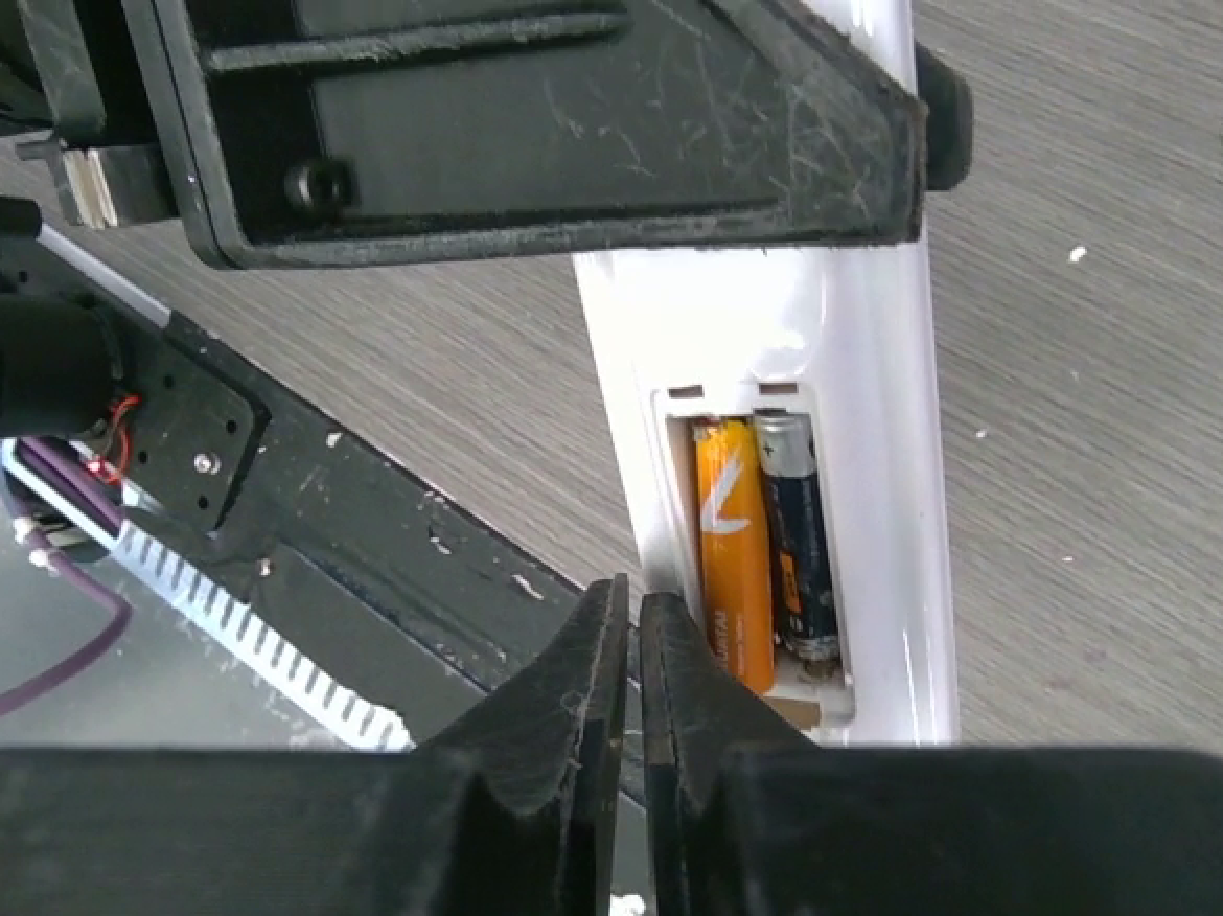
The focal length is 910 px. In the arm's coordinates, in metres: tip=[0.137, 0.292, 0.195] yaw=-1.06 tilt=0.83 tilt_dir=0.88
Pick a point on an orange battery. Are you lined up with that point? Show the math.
Orange battery: at (732, 511)
Spot straight below the gripper: (835, 495)
Error right in the picture ≈ 0.021 m, ignoring height (the point only appears left of the landing spot because of the viewpoint)
Error up in the picture ≈ 0.018 m
Picture right, in the arm's axes = (cos(yaw), sin(yaw)) = (cos(-1.06), sin(-1.06)) = (0.489, -0.872)
Picture up, in the arm's axes = (-sin(yaw), cos(yaw)) = (0.872, 0.489)
Move = error right × picture right + error up × picture up = 0.021 × (0.489, -0.872) + 0.018 × (0.872, 0.489) = (0.026, -0.010) m
New position = tip + move = (0.137, 0.292) + (0.026, -0.010) = (0.163, 0.282) m
Distance to move = √(0.026² + (-0.010)²) = 0.028 m
Lined up (within 0.02 m)? 0.028 ≥ 0.02, so no
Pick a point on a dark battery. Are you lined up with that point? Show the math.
Dark battery: at (782, 429)
Spot straight below the gripper: (835, 495)
Error right in the picture ≈ 0.028 m, ignoring height (the point only appears left of the landing spot because of the viewpoint)
Error up in the picture ≈ 0.030 m
Picture right, in the arm's axes = (cos(yaw), sin(yaw)) = (cos(-1.06), sin(-1.06)) = (0.489, -0.872)
Picture up, in the arm's axes = (-sin(yaw), cos(yaw)) = (0.872, 0.489)
Move = error right × picture right + error up × picture up = 0.028 × (0.489, -0.872) + 0.030 × (0.872, 0.489) = (0.040, -0.010) m
New position = tip + move = (0.137, 0.292) + (0.040, -0.010) = (0.177, 0.282) m
Distance to move = √(0.040² + (-0.010)²) = 0.041 m
Lined up (within 0.02 m)? 0.041 ≥ 0.02, so no
